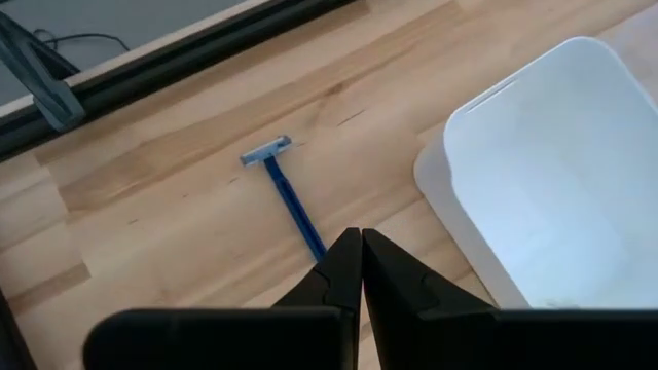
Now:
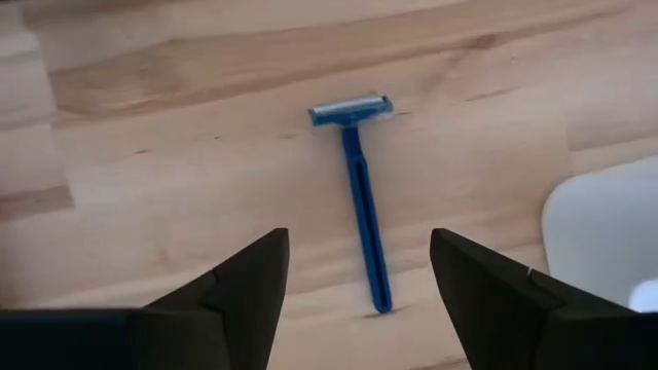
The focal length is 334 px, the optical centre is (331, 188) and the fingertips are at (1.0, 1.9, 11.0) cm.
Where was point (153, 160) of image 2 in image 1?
[144, 225]
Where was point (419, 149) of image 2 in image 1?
[320, 162]
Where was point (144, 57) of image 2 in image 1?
[123, 159]
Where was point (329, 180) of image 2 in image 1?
[267, 199]
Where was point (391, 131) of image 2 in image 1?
[298, 156]
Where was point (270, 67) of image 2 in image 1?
[209, 140]
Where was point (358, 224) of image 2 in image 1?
[297, 224]
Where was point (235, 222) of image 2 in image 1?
[211, 250]
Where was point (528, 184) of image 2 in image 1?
[398, 161]
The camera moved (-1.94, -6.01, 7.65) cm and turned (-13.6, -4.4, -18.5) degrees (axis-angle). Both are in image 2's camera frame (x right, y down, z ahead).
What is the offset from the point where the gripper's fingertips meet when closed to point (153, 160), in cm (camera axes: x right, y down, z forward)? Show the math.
In image 1: (144, 225)
Lens distortion: small
Without the rotation = (144, 225) rotated by (13.6, 4.4, 18.5) degrees = (183, 90)
Shift in y = 90 − 160 = -70 px
Pixels from centre = 90 − 188 = -98 px
Depth = (focal length × move down − pixels from centre × move ahead) / shift = (334 × (-6.01) − (-98) × 7.65) / (-70) = (-2007.34 − (-749.7)) / (-70) = -1257.64 / (-70) = 18.0 cm
Right of the camera = (x − centre x) × depth / focal length = (153 − 331) × 18.0 / 334 = -9.6 cm
Down from the camera = (y − centre y) × depth / focal length = (160 − 188) × 18.0 / 334 = -1.5 cm
From the fingertips = (right, down, depth) − fingertips = (-9.6, -1.5, 18.0) − (1.0, 1.9, 11.0) = (-10.6, -3.4, 7.0) cm
Would closing now pinch that exact spot? no
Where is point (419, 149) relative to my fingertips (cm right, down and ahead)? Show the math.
In image 1: (320, 162)
Lens distortion: small
Without the rotation = (320, 162) rotated by (13.6, 4.4, 18.5) degrees = (368, 82)
Shift in y = 82 − 149 = -67 px
Pixels from centre = 82 − 188 = -106 px
Depth = (focal length × move down − pixels from centre × move ahead) / shift = (334 × (-6.01) − (-106) × 7.65) / (-67) = (-2007.34 − (-810.9)) / (-67) = -1196.44 / (-67) = 17.9 cm
Right of the camera = (x − centre x) × depth / focal length = (419 − 331) × 17.9 / 334 = 4.7 cm
Down from the camera = (y − centre y) × depth / focal length = (149 − 188) × 17.9 / 334 = -2.1 cm
From the fingertips = (right, down, depth) − fingertips = (4.7, -2.1, 17.9) − (1.0, 1.9, 11.0) = (3.7, -4.0, 6.9) cm
Would closing now pinch that exact spot? no
